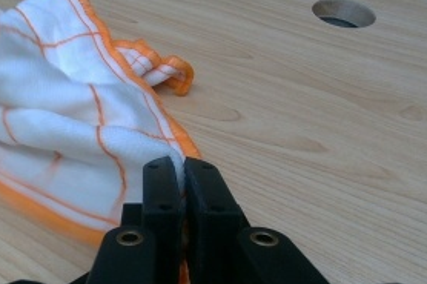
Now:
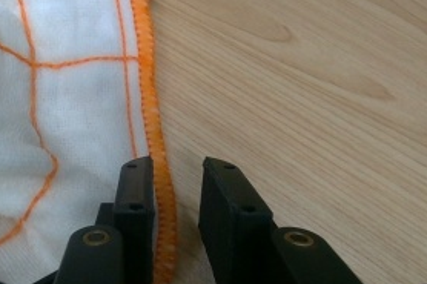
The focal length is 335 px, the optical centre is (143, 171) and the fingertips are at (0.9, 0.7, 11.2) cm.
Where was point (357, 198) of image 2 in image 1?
[303, 228]
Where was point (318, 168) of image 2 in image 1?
[269, 208]
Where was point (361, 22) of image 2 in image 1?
[296, 99]
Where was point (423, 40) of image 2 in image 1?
[348, 106]
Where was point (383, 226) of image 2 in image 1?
[327, 248]
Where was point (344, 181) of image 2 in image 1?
[291, 216]
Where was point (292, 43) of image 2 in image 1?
[241, 121]
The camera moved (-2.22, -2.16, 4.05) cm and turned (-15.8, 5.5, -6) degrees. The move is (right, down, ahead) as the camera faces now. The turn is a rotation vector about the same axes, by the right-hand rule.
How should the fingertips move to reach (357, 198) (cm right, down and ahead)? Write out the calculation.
Same point in image 1: (303, 228)
Lens distortion: small
With the camera's turn undone = (303, 228) rotated by (15.8, -5.5, 6) degrees = (261, 149)
Disparity in x = 261 - 357 = -96 px
Pixels from centre = 261 - 143 = 118 px
Depth = (focal length * move right - pixels from centre * move ahead) / disparity = (335 * (-2.22) - 118 * 4.05) / (-96) = (-743.7 - 477.9) / (-96) = -1221.6 / (-96) = 12.7 cm
Right of the camera = (x - centre x) * depth / focal length = (357 - 143) * 12.7 / 335 = 8.1 cm
Down from the camera = (y - centre y) * depth / focal length = (198 - 171) * 12.7 / 335 = 1.0 cm
Offset = (right, down, depth) - fingertips = (8.1, 1.0, 12.7) - (0.9, 0.7, 11.2) = (7.2, 0.3, 1.5) cm
If I closed now, would that point be between the fingertips? no
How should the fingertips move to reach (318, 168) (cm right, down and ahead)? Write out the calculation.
Same point in image 1: (269, 208)
Lens distortion: small
With the camera's turn undone = (269, 208) rotated by (15.8, -5.5, 6) degrees = (234, 126)
Disparity in x = 234 - 318 = -84 px
Pixels from centre = 234 - 143 = 91 px
Depth = (focal length * move right - pixels from centre * move ahead) / disparity = (335 * (-2.22) - 91 * 4.05) / (-84) = (-743.7 - 368.55) / (-84) = -1112.25 / (-84) = 13.2 cm
Right of the camera = (x - centre x) * depth / focal length = (318 - 143) * 13.2 / 335 = 6.9 cm
Down from the camera = (y - centre y) * depth / focal length = (168 - 171) * 13.2 / 335 = -0.1 cm
Offset = (right, down, depth) - fingertips = (6.9, -0.1, 13.2) - (0.9, 0.7, 11.2) = (6.0, -0.8, 2.0) cm
If I closed now, would that point be between the fingertips? no
